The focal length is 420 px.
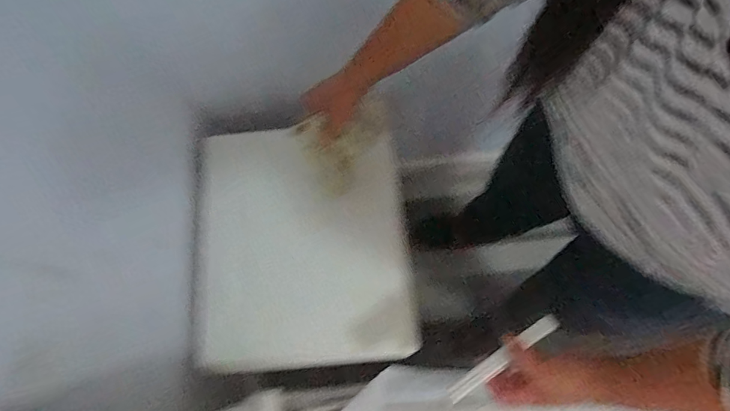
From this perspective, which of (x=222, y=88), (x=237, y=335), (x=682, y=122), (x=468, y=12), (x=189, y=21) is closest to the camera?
(x=682, y=122)

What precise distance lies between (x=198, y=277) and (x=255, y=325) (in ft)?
0.450

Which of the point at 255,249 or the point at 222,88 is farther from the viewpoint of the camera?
the point at 255,249

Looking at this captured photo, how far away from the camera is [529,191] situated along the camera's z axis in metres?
0.760

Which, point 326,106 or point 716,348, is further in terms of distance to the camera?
point 326,106

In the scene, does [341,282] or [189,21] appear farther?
[341,282]

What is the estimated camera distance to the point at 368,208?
2.653 feet

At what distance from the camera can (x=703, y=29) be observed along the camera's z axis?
18.7 centimetres

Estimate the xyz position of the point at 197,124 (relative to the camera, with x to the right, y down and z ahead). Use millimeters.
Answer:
(-280, -135, 686)

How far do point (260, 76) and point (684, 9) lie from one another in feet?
1.944

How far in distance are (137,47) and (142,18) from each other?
0.049 m

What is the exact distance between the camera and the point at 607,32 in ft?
0.788

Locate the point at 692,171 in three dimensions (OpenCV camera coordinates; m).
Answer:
(0.174, -0.018, 0.231)

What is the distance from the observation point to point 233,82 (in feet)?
2.187

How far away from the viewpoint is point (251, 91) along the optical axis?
691 millimetres

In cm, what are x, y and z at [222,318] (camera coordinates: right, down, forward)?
(-25.5, 20.0, 74.0)

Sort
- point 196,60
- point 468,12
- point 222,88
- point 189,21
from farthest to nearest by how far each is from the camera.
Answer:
point 222,88, point 196,60, point 189,21, point 468,12

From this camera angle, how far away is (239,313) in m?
0.749

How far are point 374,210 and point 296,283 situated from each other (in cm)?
20.2

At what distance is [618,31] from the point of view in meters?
0.233

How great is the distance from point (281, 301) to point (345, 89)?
40.8cm

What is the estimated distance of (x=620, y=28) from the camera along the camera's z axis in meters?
0.231

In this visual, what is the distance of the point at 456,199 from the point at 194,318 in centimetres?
51.5
